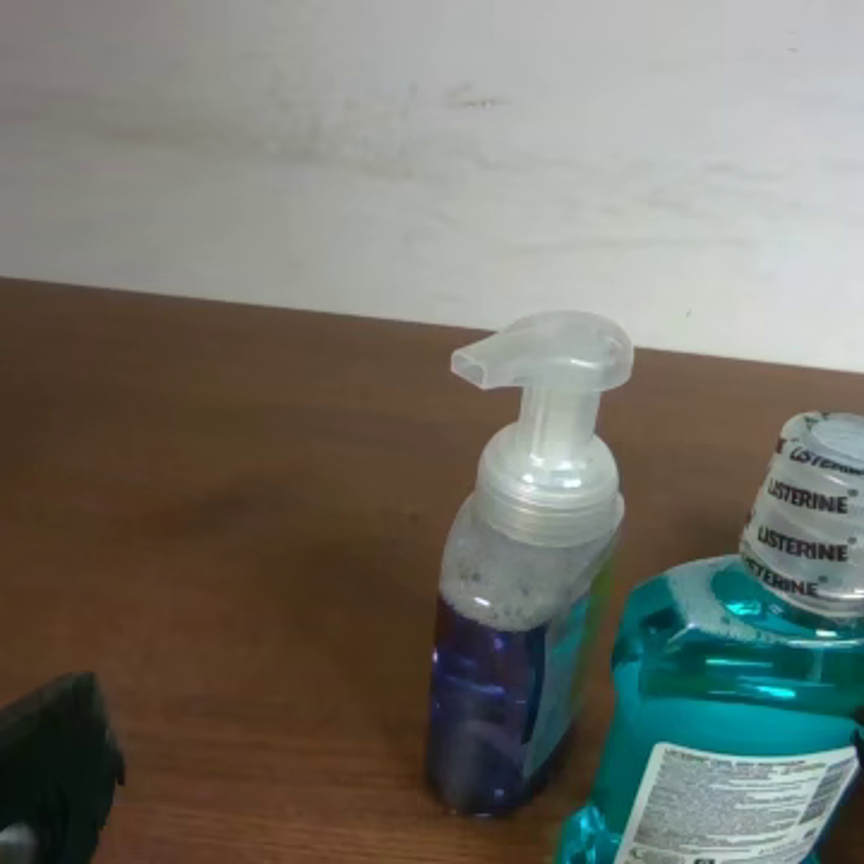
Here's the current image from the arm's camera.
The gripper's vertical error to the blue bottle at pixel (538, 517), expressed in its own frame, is 4.2 cm down.
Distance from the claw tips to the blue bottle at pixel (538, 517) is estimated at 12.0 cm.
